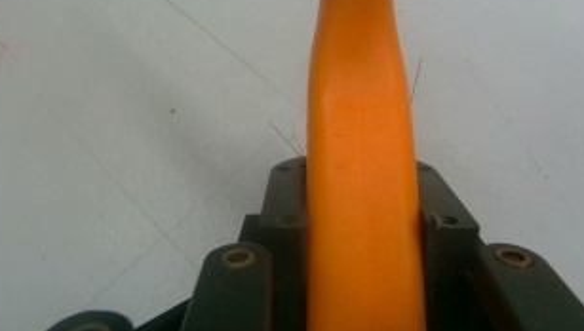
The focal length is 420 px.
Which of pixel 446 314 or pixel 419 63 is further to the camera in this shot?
pixel 419 63

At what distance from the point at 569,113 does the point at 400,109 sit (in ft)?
0.586

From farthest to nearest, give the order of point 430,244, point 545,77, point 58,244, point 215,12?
point 215,12 > point 545,77 > point 58,244 > point 430,244

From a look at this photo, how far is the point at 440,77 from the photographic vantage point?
0.738 feet

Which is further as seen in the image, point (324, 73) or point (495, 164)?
point (495, 164)

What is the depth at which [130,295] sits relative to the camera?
0.185m

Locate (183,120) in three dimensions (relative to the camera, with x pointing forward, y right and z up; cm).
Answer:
(22.0, -5.6, 2.3)

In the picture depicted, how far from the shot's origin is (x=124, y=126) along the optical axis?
220mm

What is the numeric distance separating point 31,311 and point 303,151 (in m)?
0.141

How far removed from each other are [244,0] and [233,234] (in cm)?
14.4

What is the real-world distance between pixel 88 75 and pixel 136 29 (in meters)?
0.038

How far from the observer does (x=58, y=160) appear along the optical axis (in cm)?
21.3

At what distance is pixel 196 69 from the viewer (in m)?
0.232

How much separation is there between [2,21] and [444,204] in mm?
278

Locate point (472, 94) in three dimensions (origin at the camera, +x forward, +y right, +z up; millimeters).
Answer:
(220, 98, 39)

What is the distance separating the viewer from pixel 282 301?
0.078 meters

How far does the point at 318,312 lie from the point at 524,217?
15.7 centimetres

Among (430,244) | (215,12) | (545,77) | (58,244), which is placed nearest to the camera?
(430,244)

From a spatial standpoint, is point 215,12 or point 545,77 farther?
point 215,12

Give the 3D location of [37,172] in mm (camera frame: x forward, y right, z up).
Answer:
(211, -126, -3)

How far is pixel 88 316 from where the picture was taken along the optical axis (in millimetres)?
62

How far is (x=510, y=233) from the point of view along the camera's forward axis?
0.620 ft

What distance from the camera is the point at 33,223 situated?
7.88 inches
